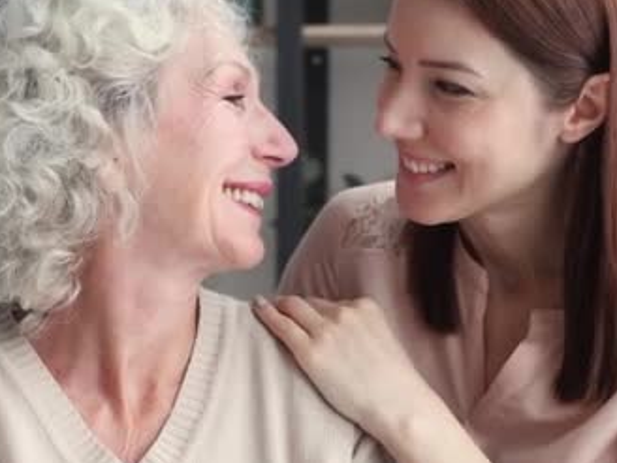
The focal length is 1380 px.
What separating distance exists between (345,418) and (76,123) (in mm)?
391

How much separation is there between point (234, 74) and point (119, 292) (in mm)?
239

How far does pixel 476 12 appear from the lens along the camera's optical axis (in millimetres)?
1390

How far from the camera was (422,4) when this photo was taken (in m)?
1.43

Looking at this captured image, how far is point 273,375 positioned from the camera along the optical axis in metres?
1.39

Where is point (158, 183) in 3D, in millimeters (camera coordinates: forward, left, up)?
(1300, 140, 45)

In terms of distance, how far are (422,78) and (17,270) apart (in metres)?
0.46

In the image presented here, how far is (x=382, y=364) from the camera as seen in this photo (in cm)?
136

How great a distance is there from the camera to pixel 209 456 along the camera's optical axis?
1334 mm

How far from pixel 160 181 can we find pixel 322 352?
9.4 inches

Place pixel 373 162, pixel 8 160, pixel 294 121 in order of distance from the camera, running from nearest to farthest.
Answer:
pixel 8 160 → pixel 294 121 → pixel 373 162

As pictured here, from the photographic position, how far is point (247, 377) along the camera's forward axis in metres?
1.39

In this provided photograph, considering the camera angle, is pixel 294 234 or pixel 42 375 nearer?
pixel 42 375

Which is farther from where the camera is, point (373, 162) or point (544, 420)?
point (373, 162)

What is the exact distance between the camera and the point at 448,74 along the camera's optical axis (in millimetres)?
1412

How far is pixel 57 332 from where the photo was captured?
1.38m

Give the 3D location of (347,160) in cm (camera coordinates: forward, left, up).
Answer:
(328, -9, 17)

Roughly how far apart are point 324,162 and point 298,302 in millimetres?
1807

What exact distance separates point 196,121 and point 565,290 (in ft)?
1.54

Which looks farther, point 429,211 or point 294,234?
point 294,234

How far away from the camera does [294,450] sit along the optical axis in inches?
53.3

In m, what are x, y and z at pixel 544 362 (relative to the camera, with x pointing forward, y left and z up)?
(1.49, -0.26, -0.14)

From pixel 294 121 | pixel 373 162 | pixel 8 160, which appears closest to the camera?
pixel 8 160
